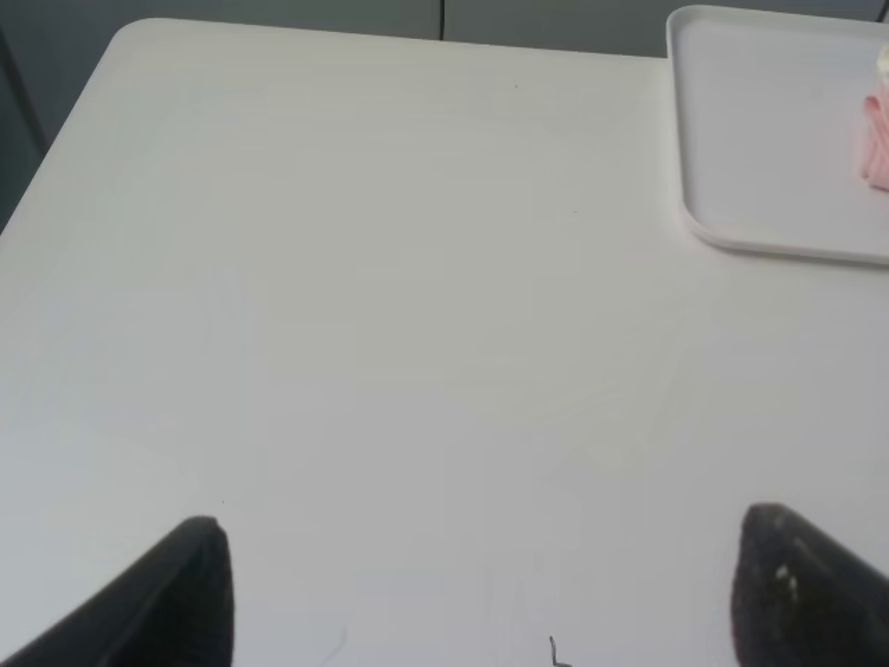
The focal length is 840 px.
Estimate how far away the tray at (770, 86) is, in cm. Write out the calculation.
True size ≈ 13.7 cm
Opposite edges: (678, 134), (863, 134)
Size in pixels = 863 − 678 = 185 px
Depth = focal length × true size ÷ size in pixels = 840 × 13.7 ÷ 185 = 62.2 cm
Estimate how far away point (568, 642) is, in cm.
36.8
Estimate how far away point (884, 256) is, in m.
0.533
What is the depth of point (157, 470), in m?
0.407
